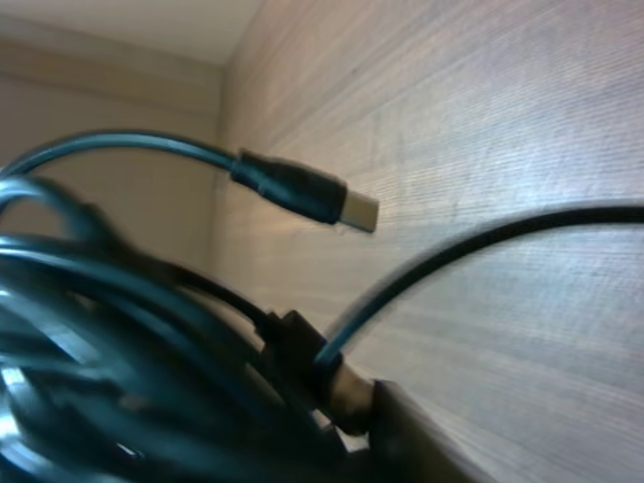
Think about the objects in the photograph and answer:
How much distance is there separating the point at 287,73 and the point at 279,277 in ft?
0.916

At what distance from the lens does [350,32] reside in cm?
44.0

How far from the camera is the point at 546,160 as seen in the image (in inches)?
9.23

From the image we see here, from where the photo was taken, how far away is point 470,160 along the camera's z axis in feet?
0.930

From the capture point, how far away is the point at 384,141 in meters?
0.374

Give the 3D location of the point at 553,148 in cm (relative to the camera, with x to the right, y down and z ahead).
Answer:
(12.2, -4.9, 23.2)

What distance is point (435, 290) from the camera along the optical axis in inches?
12.03

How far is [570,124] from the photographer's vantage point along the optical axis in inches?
8.83

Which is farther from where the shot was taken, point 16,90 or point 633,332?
point 16,90

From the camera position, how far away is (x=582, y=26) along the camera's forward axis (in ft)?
0.725

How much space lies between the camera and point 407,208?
1.113ft

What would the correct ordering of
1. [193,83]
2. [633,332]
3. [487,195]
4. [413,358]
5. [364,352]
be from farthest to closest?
[193,83], [364,352], [413,358], [487,195], [633,332]

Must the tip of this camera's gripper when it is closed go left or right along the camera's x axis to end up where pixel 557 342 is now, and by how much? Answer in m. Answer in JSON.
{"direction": "right", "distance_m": 0.122}

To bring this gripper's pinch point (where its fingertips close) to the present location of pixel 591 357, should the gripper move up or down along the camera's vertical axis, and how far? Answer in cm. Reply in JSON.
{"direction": "down", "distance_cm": 2.0}

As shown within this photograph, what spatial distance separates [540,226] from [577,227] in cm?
1.7

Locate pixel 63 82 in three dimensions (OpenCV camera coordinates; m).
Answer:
(-0.502, -0.309, 0.820)

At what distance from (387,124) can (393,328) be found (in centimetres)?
17.0

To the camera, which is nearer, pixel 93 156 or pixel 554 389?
pixel 554 389

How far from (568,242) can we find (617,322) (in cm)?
4.4

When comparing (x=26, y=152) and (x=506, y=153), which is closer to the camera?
(x=506, y=153)

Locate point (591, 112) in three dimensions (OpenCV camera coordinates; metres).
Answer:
(0.131, -0.063, 0.215)

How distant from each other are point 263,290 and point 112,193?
0.441 meters

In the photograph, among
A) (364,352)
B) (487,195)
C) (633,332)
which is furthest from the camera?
(364,352)

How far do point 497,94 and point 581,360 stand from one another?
0.158 meters

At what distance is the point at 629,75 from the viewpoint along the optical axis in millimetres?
200

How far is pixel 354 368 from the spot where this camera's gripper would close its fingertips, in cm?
31.0

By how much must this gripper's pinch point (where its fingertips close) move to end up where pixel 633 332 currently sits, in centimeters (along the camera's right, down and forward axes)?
(13.9, 0.5, 9.7)
